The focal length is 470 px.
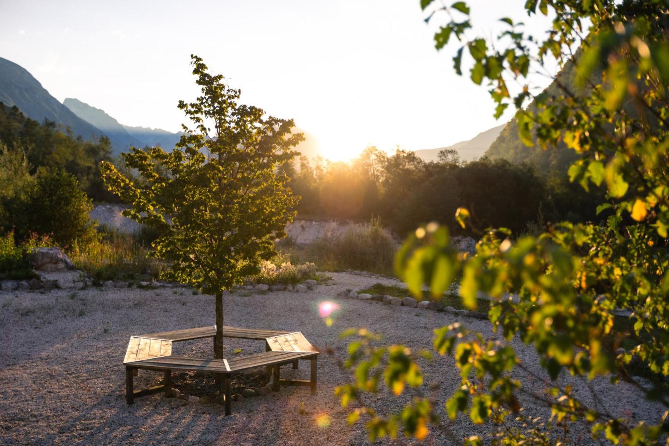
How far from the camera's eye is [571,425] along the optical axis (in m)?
3.93

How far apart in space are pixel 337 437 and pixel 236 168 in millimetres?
2763

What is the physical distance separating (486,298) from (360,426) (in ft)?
19.7

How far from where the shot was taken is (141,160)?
434 cm

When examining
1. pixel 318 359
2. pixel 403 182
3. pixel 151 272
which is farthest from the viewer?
pixel 403 182

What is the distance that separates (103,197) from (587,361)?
30.6 metres

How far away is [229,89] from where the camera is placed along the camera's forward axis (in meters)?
4.63

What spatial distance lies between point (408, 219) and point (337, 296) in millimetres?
10417

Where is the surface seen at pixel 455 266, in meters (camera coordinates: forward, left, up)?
(0.83, -0.22, -0.08)

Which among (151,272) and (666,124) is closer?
(666,124)

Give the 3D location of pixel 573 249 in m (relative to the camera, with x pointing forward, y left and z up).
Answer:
(10.99, -5.61, -0.62)

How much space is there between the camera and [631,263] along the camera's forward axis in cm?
215

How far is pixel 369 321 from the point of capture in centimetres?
743

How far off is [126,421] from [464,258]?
12.6 ft

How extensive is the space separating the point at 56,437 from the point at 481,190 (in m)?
18.1

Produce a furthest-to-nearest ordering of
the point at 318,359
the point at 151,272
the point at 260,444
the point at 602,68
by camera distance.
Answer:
the point at 151,272 → the point at 318,359 → the point at 260,444 → the point at 602,68

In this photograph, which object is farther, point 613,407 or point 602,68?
point 613,407

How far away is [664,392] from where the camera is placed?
3.92ft

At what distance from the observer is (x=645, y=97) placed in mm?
1741

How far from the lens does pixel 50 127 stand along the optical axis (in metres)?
44.6

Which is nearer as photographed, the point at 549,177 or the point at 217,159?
the point at 217,159

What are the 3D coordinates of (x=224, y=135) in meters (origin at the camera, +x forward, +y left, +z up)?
(4.52, 1.06, 0.85)

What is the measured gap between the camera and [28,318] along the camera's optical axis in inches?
276
